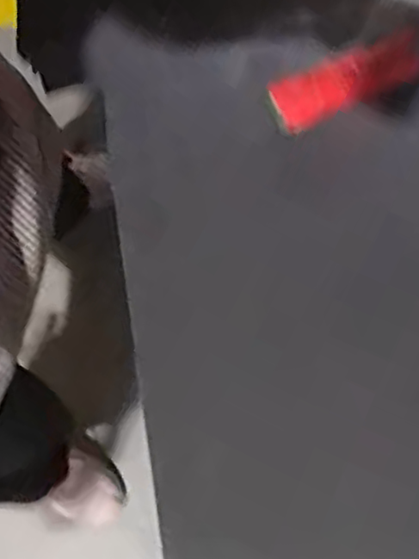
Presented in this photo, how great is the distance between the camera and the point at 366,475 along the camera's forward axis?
1.889ft

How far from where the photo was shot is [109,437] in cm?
126.9

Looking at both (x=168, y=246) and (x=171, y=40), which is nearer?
(x=171, y=40)

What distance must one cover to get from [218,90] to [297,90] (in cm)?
5.8

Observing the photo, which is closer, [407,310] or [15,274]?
[407,310]

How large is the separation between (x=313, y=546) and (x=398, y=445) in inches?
4.84

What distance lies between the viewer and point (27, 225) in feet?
2.053

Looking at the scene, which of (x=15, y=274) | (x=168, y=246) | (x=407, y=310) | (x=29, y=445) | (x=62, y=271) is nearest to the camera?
(x=407, y=310)

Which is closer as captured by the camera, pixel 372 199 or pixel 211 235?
pixel 372 199

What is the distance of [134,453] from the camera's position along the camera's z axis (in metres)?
1.243

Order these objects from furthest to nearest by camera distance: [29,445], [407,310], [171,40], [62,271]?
[62,271] → [29,445] → [407,310] → [171,40]

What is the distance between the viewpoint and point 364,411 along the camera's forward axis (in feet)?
1.833

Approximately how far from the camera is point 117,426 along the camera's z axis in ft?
4.152

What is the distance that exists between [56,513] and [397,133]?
1055 mm

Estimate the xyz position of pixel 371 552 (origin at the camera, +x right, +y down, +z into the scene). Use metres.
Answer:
(0.145, 0.239, 0.584)

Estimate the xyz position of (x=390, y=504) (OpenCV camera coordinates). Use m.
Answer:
(0.161, 0.196, 0.574)

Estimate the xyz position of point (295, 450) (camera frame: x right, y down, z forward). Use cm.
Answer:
(7.9, 15.3, 59.2)

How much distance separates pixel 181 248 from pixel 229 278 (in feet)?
0.159

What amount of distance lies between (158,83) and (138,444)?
914mm

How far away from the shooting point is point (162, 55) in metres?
0.430

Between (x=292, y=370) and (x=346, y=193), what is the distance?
195 millimetres

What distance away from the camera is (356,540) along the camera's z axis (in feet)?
1.924

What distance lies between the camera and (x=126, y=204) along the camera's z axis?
537mm
